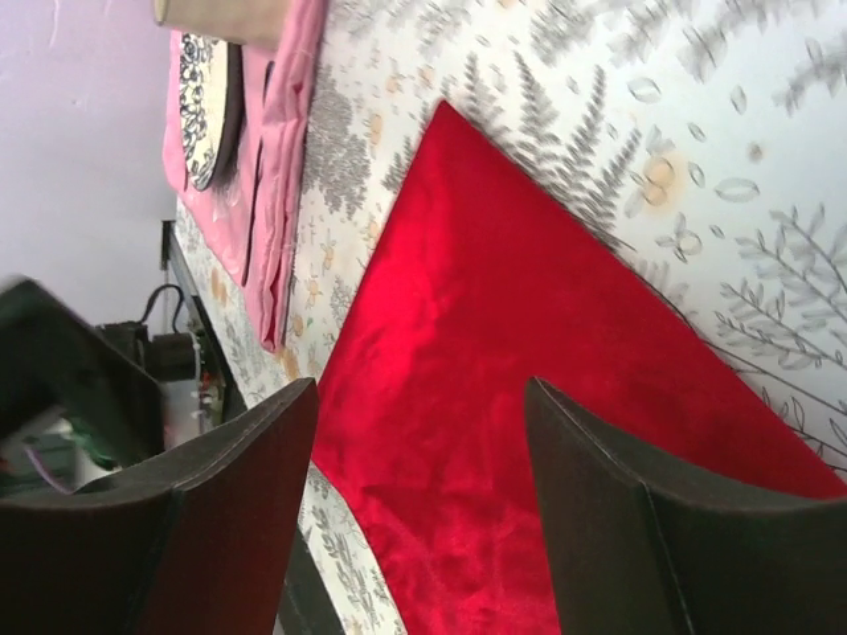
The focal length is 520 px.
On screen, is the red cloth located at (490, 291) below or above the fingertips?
In the picture, the red cloth located at (490, 291) is above the fingertips.

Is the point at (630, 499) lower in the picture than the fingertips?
Yes.

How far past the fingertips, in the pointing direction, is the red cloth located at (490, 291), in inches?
2.7 inches from the fingertips.

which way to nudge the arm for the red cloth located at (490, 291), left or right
Right, as far as I can tell.

